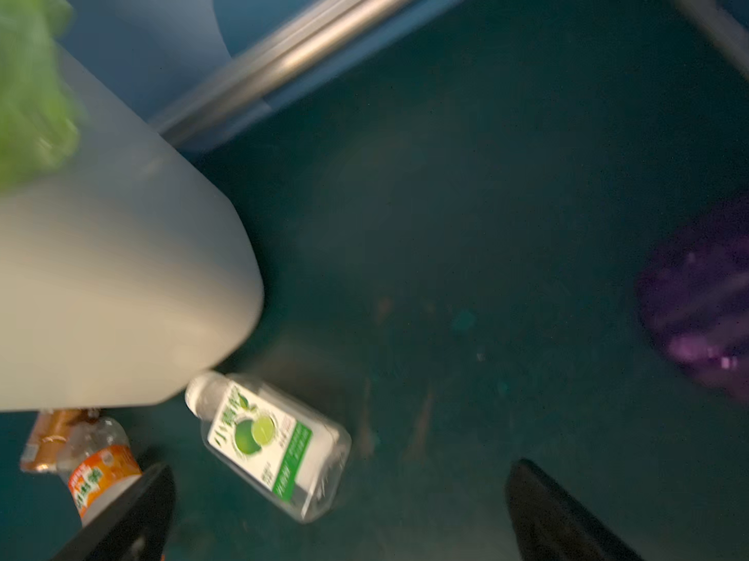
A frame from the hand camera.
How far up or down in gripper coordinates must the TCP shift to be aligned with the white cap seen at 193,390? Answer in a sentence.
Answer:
The TCP, moving up or down in the gripper's frame to center on the white cap seen at 193,390, needs to go 14.2 centimeters down.
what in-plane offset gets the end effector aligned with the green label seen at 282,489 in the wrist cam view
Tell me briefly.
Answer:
Just 3.5 centimeters to the left and 15.9 centimeters down.
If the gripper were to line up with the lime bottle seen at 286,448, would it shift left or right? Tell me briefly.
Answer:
My answer: left.
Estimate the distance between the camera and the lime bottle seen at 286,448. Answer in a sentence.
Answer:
It's roughly 27.1 centimeters from the lens.
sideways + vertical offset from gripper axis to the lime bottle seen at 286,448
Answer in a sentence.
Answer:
To line the gripper up with the lime bottle seen at 286,448 in its own frame, it should move 3.4 centimeters to the left and 14.1 centimeters down.
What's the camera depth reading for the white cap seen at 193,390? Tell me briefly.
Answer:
About 32.5 centimeters.
